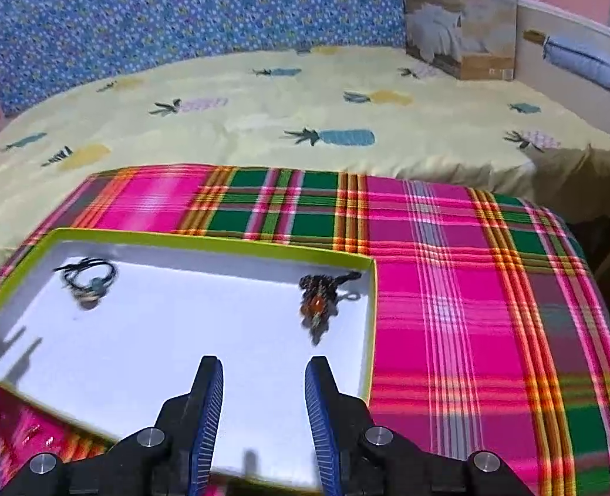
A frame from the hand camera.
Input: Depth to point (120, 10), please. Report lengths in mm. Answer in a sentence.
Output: Along the camera's viewing axis, point (120, 10) is 996 millimeters out.
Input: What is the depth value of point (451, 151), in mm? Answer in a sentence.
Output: The range from the camera to point (451, 151) is 623 millimeters.
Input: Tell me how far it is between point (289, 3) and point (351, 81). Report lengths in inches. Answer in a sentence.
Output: The Euclidean distance from point (289, 3) to point (351, 81) measures 20.5 inches.
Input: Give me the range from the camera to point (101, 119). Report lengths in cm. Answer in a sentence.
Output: The z-distance from the camera to point (101, 119) is 83.1 centimeters.
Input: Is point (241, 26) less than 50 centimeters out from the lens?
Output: No.
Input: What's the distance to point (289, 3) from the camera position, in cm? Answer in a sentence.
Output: Measured from the camera, point (289, 3) is 117.3 centimeters away.
